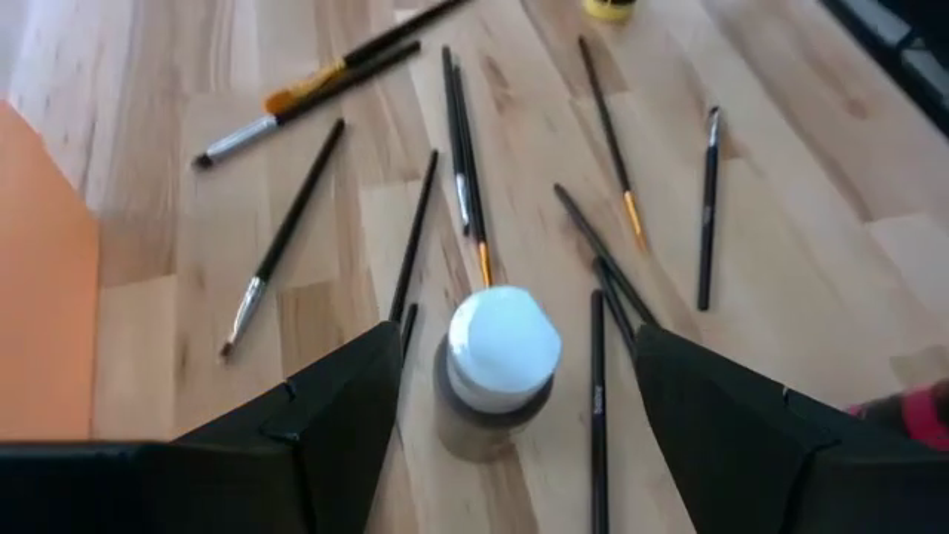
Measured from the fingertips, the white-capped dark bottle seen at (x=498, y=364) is 0.6 centimeters away.
